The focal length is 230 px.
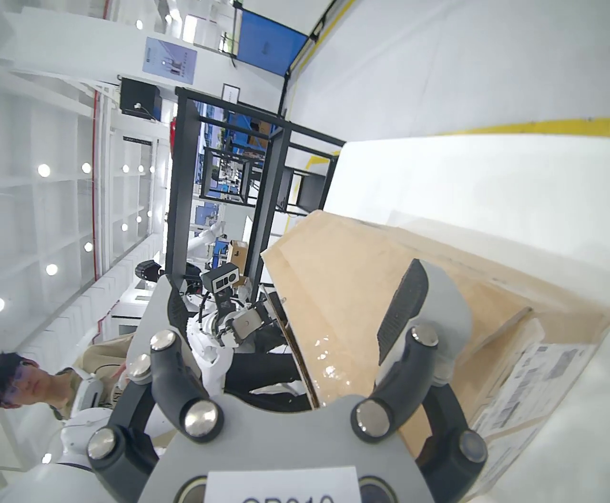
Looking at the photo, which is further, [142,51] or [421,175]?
[142,51]

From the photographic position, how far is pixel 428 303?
80mm

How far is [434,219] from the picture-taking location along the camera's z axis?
34.6cm

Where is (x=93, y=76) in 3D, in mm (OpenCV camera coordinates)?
(-2847, -2433, 2866)

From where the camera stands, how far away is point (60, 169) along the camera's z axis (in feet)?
11.74

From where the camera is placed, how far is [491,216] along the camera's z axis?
0.880ft

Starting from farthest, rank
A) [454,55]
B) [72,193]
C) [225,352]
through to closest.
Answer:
[72,193] > [454,55] > [225,352]

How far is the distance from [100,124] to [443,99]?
5455 mm

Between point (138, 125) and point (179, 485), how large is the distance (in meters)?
5.70

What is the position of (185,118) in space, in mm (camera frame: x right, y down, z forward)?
(-363, -419, 702)

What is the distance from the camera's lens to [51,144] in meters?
3.32

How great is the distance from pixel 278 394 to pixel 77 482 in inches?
30.02

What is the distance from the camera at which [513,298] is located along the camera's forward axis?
114 mm

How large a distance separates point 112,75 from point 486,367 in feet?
15.23

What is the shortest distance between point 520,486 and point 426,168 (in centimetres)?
41.1

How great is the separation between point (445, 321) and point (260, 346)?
1.61 m

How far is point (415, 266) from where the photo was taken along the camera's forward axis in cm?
9.4

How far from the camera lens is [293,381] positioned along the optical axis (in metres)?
1.05

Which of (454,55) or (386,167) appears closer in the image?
(386,167)

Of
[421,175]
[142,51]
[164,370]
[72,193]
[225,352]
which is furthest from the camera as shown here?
[72,193]

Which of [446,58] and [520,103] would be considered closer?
[520,103]

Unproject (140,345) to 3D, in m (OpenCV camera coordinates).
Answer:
(-0.058, 0.034, 0.082)

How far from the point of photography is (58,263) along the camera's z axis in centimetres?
373.7
